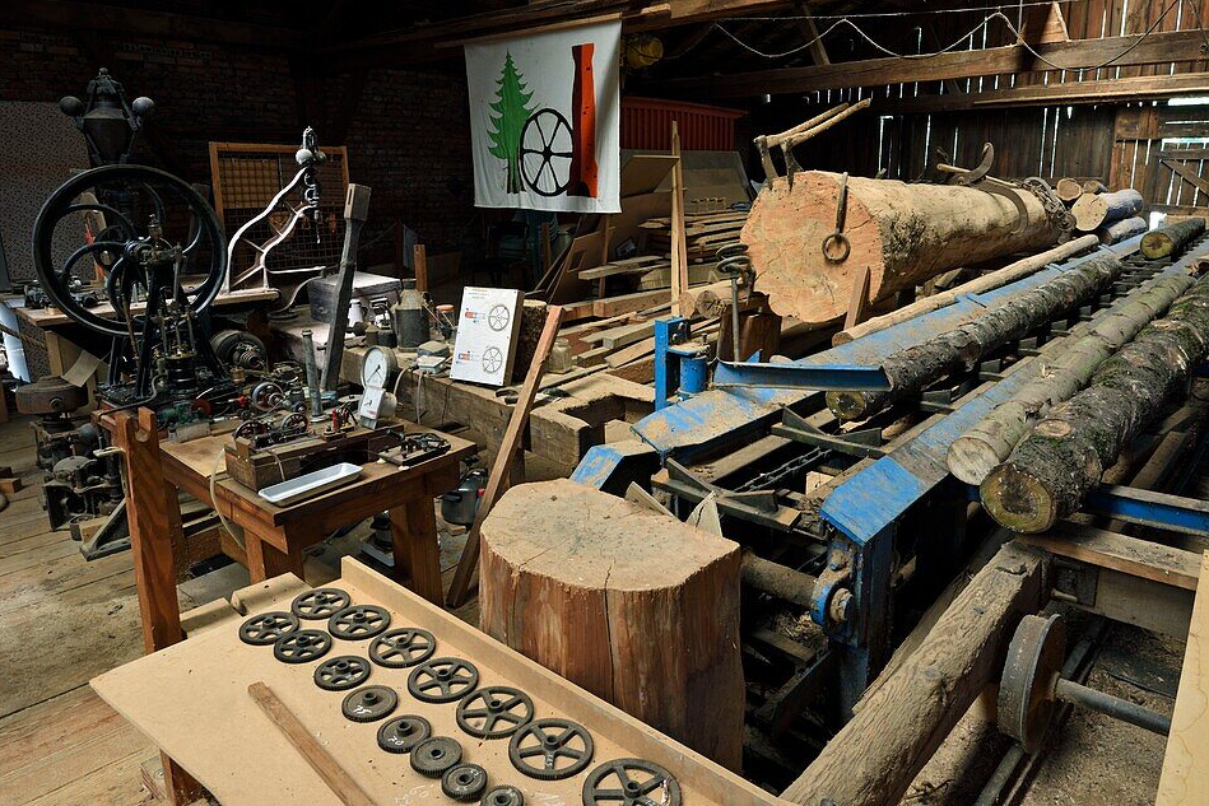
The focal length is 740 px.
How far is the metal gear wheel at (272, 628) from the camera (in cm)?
160.9
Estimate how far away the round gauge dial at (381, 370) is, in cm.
365.6
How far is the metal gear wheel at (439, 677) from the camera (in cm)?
141.4
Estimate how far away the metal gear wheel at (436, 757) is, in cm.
123.1
